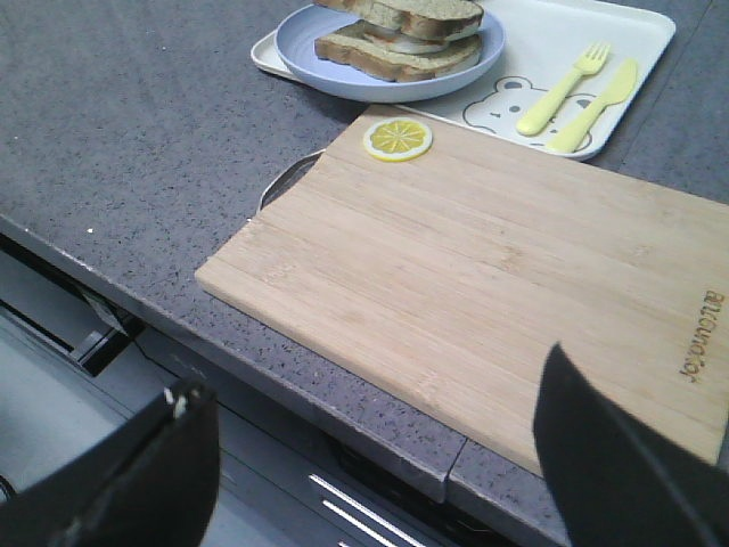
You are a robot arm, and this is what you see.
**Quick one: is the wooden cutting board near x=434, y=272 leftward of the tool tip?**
nope

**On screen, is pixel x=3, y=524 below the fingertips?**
yep

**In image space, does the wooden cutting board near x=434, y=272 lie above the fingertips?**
yep

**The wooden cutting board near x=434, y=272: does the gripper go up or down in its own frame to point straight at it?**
down

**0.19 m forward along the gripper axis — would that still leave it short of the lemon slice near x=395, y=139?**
yep

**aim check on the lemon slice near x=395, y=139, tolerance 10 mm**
nope

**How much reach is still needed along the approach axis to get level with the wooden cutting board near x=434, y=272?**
25.6 cm

